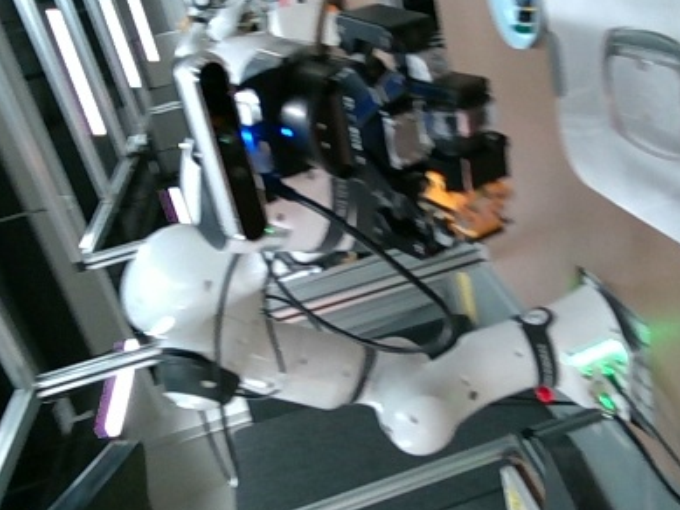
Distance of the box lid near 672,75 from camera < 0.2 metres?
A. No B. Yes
A
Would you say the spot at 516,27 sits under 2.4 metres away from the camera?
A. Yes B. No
A
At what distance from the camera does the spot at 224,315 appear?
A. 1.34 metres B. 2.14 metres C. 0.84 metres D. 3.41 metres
C
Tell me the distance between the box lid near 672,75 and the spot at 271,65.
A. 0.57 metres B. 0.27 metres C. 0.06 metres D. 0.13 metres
B
